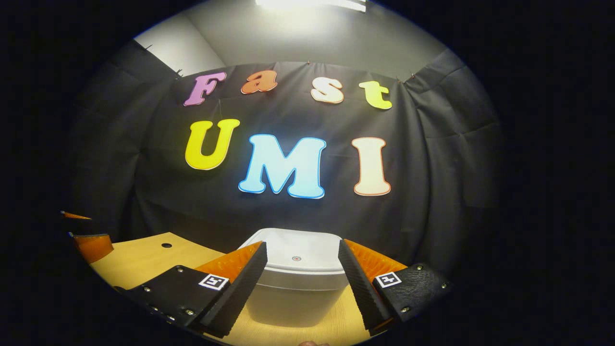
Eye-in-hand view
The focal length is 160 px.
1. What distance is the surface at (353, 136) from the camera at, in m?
0.654 meters
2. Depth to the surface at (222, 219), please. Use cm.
56.8 centimeters
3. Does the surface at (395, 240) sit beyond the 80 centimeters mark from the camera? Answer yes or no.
no
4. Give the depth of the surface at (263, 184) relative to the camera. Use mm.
600 millimeters
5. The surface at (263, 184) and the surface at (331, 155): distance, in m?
0.312 meters
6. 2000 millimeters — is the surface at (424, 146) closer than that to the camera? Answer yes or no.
yes
